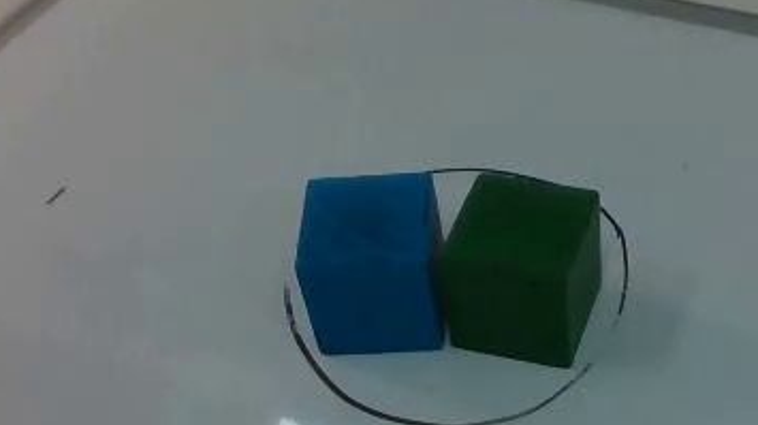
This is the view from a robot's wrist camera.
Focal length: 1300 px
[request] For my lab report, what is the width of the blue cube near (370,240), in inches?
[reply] about 2.0 inches
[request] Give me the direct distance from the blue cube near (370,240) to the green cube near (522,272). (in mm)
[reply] about 59 millimetres
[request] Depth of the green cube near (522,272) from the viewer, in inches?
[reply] about 18.1 inches
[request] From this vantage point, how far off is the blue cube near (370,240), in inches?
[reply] about 18.7 inches
